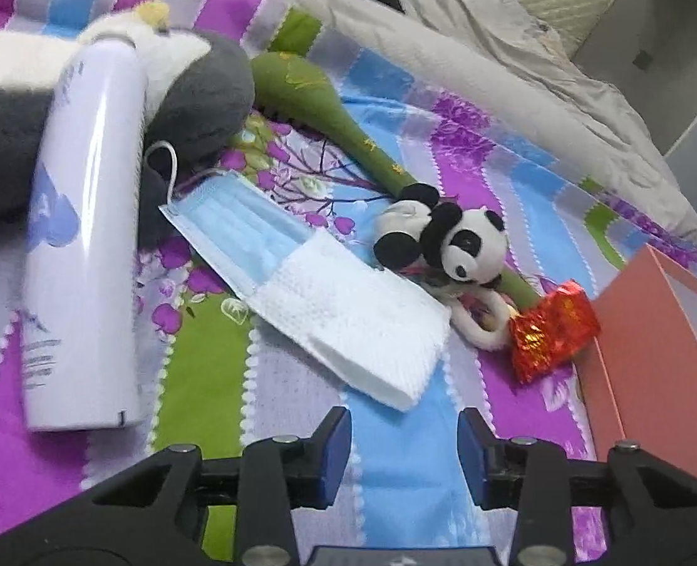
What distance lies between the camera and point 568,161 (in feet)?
2.008

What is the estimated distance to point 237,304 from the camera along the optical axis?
284 millimetres

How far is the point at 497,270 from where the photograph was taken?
13.34 inches

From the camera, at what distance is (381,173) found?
16.67 inches

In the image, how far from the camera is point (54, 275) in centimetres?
17.5

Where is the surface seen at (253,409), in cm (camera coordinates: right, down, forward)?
(-5.1, 6.5, 23.7)

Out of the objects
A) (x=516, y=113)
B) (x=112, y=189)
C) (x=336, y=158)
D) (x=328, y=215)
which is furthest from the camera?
(x=516, y=113)

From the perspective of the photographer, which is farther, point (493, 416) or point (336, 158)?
point (336, 158)

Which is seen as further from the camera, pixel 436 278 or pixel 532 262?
pixel 532 262

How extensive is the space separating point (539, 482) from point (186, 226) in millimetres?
266

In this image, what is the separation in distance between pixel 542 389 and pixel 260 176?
28.1 cm

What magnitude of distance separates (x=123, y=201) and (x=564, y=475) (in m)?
0.213

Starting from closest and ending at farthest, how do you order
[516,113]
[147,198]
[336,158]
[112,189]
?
[112,189] < [147,198] < [336,158] < [516,113]

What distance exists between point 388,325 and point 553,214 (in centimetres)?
37.9

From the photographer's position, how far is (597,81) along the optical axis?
1.046 metres

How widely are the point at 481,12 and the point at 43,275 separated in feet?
3.251

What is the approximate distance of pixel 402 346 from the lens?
0.283m

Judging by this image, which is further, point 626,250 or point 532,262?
point 626,250

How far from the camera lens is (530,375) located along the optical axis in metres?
0.335

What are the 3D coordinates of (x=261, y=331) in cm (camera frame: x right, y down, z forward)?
(-5.3, 2.9, 27.8)

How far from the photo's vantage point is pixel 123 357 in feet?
0.613

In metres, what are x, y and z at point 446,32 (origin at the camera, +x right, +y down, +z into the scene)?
(0.179, -0.498, 0.820)

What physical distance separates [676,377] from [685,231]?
2.153ft
